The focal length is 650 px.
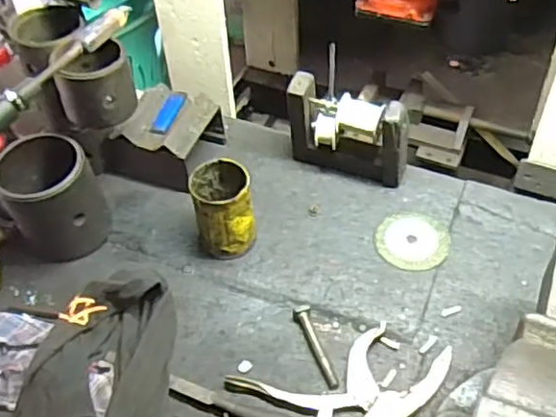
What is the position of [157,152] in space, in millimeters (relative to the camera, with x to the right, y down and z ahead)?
(-162, -76, 891)

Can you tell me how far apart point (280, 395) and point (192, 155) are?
1.278 feet

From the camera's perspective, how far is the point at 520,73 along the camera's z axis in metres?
2.381

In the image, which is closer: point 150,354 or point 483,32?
point 150,354

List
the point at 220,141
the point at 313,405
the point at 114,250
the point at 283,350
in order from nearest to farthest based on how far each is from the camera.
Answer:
the point at 313,405 → the point at 283,350 → the point at 114,250 → the point at 220,141

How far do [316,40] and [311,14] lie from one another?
107mm

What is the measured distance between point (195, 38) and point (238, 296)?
1.658ft

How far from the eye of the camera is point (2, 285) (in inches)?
33.84

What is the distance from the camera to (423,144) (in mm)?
1178

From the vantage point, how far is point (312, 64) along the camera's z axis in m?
2.566

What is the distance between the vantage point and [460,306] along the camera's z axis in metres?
0.801

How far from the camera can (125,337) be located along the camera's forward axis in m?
0.788

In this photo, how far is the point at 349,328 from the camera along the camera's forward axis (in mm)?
790

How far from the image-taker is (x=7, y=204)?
0.807 m

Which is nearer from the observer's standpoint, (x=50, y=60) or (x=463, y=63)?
(x=50, y=60)

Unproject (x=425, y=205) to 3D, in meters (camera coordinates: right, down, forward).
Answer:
(0.210, -0.005, 0.909)

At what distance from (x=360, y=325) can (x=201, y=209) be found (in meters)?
0.240

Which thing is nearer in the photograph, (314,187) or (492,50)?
(314,187)

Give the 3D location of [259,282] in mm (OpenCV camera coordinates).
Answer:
(-23, 95, 837)

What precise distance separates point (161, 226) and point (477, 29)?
76.80 inches

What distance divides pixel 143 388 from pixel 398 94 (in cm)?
78.1

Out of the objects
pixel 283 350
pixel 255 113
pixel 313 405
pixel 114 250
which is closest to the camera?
pixel 313 405

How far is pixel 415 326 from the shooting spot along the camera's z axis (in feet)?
2.574
